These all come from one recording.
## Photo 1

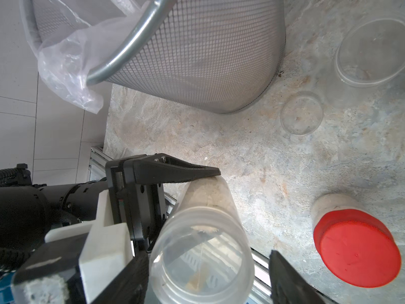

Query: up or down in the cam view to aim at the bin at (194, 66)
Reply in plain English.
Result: As shown by the wrist cam, the gripper reaches the bin at (194, 66) in aim by moving up.
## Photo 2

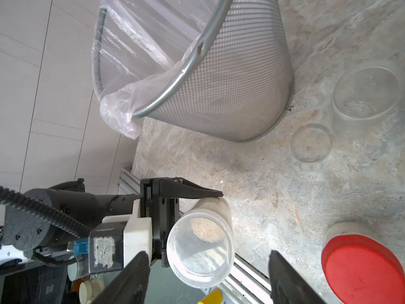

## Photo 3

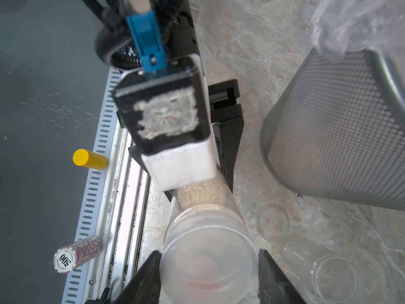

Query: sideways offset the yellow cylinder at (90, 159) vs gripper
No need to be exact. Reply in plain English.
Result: To line the gripper up with the yellow cylinder at (90, 159), it needs to move 22 cm left.
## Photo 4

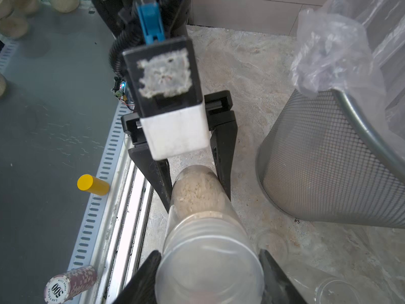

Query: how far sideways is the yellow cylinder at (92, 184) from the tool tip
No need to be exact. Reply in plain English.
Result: To line the gripper up with the yellow cylinder at (92, 184), it needs to move 22 cm left.
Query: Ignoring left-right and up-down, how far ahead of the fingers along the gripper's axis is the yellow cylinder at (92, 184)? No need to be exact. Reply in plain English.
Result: In the gripper's forward direction, the gap from the tips to the yellow cylinder at (92, 184) measures 21 cm.
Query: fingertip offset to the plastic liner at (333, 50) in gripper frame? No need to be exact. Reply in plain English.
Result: Measured from the fingertips in the gripper frame, the plastic liner at (333, 50) lies 10 cm right, 10 cm up and 10 cm forward.
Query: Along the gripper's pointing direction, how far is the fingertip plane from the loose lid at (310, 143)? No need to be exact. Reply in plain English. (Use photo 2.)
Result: Depth-wise, along the approach, the loose lid at (310, 143) lies in front of the fingers by 25 cm.
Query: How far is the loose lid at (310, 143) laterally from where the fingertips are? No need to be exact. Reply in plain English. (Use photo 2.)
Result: The sideways correction needed to align the end effector with the loose lid at (310, 143) is 20 cm right.
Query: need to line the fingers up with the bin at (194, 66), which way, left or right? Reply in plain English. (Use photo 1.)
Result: With respect to the fingers, the bin at (194, 66) is located on the left.
